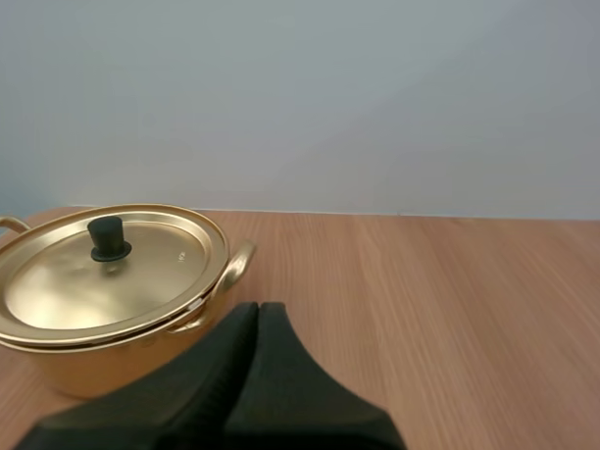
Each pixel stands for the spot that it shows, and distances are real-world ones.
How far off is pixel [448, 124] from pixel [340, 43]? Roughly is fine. around 0.16 meters
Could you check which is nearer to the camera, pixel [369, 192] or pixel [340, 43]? pixel [340, 43]
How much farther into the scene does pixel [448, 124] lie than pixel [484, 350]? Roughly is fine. around 0.14 meters
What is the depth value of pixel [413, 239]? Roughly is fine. around 0.45 meters
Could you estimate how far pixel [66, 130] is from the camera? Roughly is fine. around 0.46 meters
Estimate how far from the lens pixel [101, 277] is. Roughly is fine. around 0.25 meters
